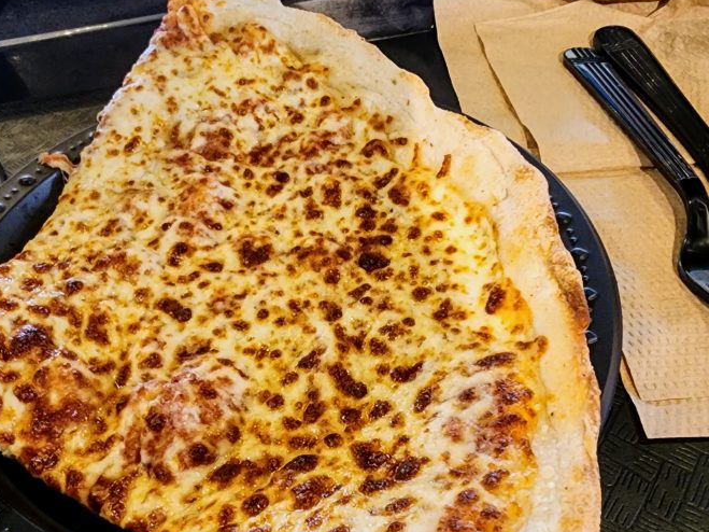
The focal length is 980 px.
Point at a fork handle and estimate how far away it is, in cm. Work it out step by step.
Pixel: (628, 113)
Endpoints: (573, 50), (691, 185)
Span in pixels = sqrt((691 - 573)^2 + (185 - 50)^2) = 179 px
True span: about 7.5 cm
Distance = focal length * true span / span in pixels = 980 * 7.5 / 179 = 41.1 cm
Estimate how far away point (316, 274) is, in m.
0.336
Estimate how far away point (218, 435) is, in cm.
29.9
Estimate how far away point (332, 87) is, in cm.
38.8
